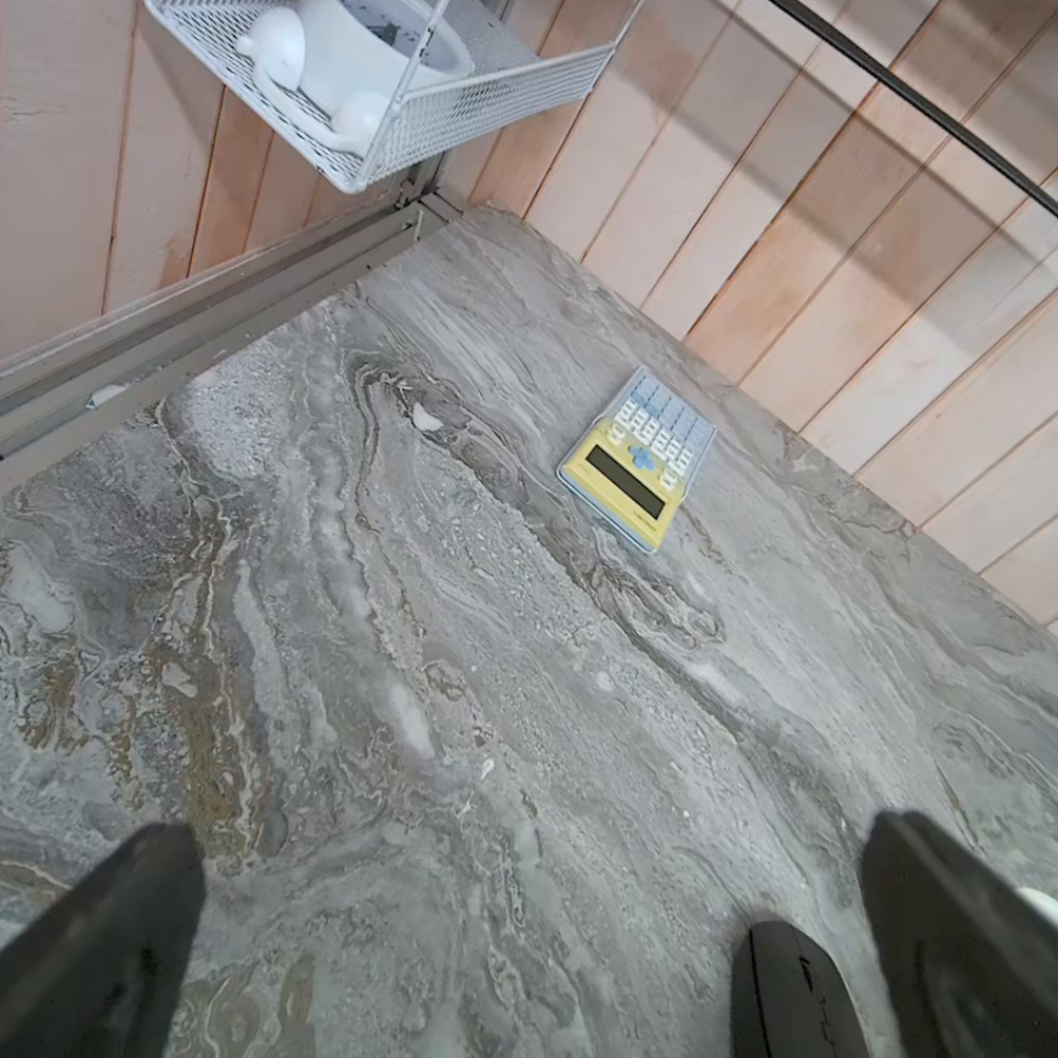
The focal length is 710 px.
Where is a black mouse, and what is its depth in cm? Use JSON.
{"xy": [792, 1002], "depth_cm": 28.5}
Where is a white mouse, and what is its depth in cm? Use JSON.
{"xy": [271, 44], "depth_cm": 31.4}
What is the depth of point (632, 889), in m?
0.310
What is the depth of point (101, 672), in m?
0.268
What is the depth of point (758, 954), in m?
0.300
